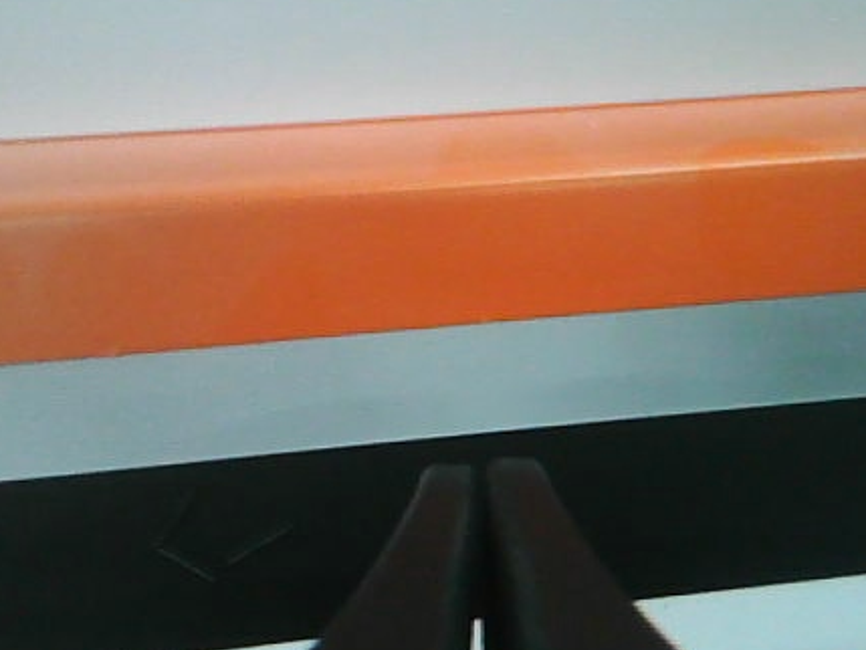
For the jaws to point directly at the orange bar seen at (x=95, y=245), the camera frame direction is up.
In the pointing direction, the distance still to close between the jaws and the orange bar seen at (x=95, y=245) is 27 millimeters.
Lining my fingers up with the orange bar seen at (x=95, y=245) takes a sideways move of 52 millimeters to the left.
